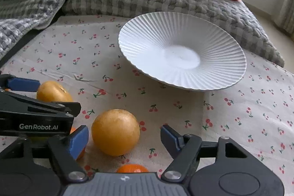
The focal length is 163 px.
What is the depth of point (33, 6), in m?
0.369
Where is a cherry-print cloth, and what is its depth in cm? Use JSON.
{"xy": [246, 116], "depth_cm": 19.5}
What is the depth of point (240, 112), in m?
0.200
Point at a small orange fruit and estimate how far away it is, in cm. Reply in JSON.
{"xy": [132, 168], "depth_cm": 13.5}
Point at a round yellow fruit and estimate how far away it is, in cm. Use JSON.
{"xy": [116, 131], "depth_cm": 14.8}
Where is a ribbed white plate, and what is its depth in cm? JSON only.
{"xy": [169, 33], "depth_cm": 29.1}
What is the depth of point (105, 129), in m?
0.150
